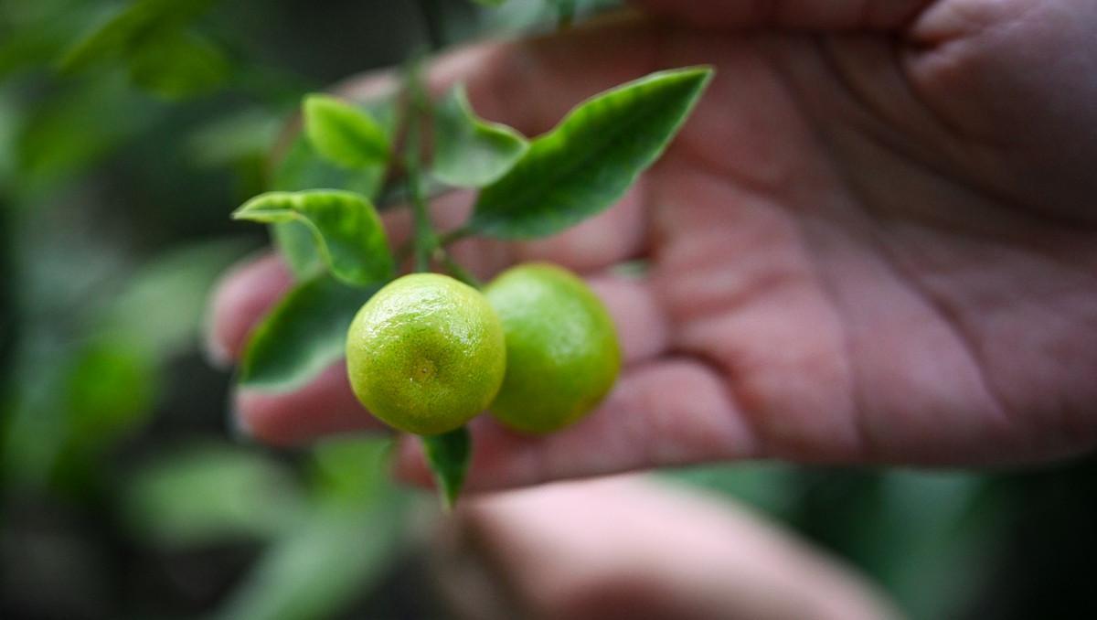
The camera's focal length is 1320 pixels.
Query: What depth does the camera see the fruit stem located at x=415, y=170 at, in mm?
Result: 247
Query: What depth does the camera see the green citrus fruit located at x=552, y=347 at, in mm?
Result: 223
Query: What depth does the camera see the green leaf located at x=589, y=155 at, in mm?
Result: 226
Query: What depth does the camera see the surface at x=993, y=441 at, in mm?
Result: 288
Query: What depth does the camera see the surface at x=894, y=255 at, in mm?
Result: 301
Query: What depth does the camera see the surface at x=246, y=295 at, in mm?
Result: 297
